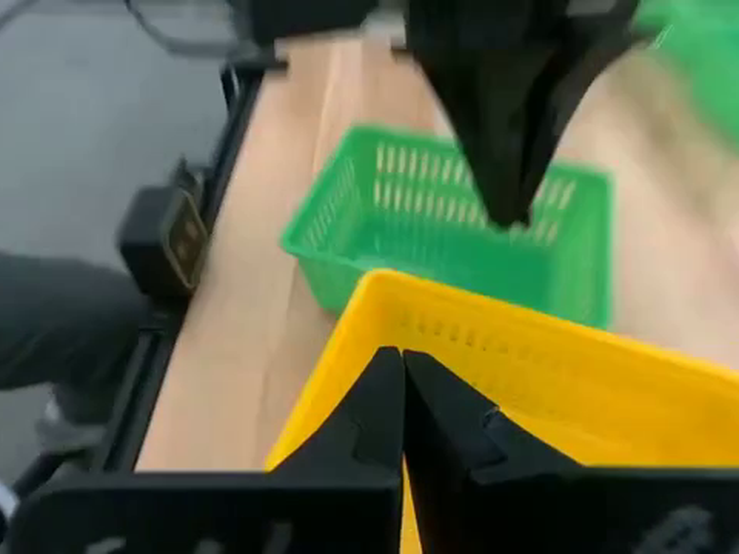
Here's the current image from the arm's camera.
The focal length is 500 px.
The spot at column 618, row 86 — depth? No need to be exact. approx. 45 cm
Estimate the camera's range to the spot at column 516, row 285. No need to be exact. approx. 30 cm
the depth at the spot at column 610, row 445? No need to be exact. approx. 22 cm
